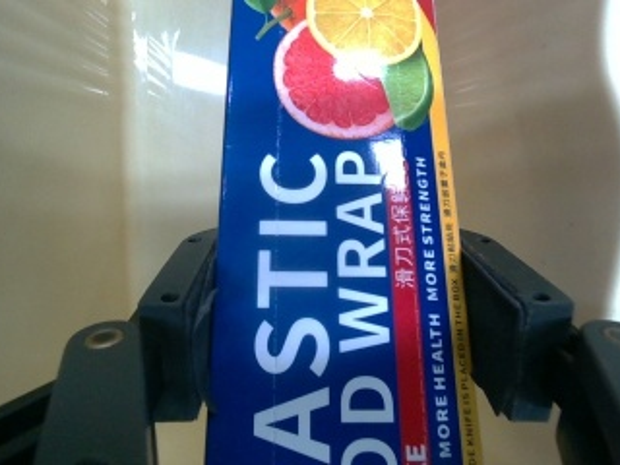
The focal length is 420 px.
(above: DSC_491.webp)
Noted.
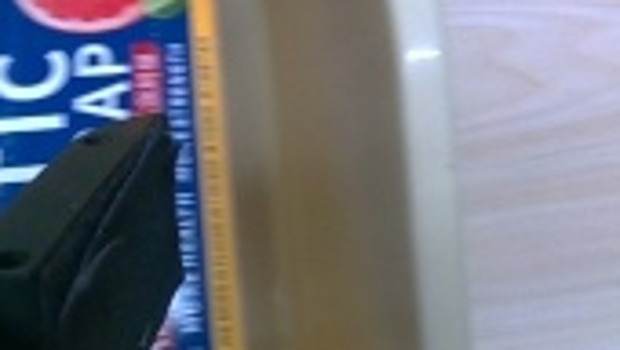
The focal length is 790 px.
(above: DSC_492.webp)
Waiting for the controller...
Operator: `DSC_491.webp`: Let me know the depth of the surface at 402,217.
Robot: 3.5 inches
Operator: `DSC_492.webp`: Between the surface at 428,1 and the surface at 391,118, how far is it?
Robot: 0.9 inches
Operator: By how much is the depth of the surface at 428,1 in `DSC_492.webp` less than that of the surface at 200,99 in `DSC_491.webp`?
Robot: 2.9 inches
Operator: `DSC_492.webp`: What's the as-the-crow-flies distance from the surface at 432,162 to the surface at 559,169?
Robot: 7.5 inches
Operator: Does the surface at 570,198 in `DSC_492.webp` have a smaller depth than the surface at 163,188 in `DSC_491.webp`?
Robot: No
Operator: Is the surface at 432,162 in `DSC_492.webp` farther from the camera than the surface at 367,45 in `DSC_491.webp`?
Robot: Yes
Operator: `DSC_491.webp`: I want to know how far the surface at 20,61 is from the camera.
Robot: 4.9 inches
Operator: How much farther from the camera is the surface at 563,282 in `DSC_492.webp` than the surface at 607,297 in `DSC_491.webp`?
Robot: 8.9 inches
